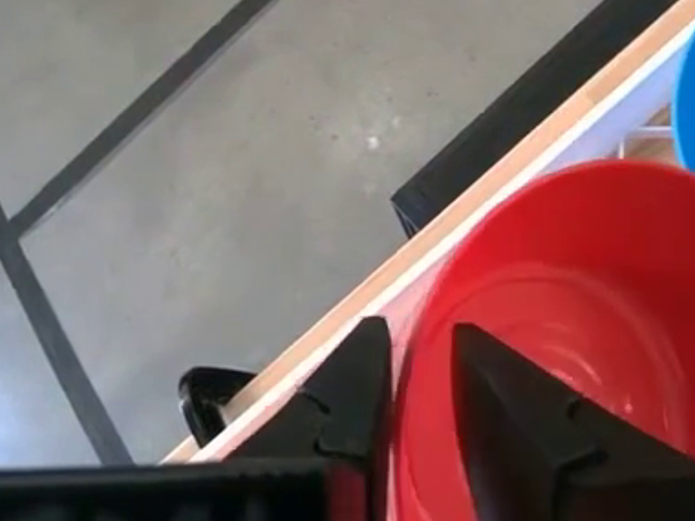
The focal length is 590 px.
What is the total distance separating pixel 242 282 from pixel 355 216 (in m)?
0.31

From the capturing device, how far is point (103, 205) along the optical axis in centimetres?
161.0

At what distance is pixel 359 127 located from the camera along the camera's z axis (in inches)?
55.05

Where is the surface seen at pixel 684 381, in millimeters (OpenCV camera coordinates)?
(81, 29, 139)

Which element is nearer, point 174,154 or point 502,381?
point 502,381

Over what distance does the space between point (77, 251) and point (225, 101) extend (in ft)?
1.85

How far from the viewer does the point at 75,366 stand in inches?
60.01

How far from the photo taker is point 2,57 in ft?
6.18

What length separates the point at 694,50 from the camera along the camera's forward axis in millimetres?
162

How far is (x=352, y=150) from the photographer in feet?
4.56

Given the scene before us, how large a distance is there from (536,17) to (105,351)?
1309 mm

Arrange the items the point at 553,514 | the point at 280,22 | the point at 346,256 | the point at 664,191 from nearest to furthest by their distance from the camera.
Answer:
the point at 553,514, the point at 664,191, the point at 346,256, the point at 280,22

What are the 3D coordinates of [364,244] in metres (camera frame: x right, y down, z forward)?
(0.040, -0.037, 1.325)

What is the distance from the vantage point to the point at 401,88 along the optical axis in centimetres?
138.3

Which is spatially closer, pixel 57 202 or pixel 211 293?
pixel 211 293

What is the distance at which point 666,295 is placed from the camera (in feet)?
0.44

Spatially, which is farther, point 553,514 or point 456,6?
point 456,6

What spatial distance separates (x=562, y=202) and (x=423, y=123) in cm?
126.4

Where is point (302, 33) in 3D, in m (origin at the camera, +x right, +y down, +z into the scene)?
(-0.114, -0.585, 1.514)

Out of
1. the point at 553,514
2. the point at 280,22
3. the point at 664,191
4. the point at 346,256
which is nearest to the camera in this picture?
the point at 553,514

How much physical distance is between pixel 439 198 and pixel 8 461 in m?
1.38

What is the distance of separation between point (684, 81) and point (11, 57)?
7.018 ft

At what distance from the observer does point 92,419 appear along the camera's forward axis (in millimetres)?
1471
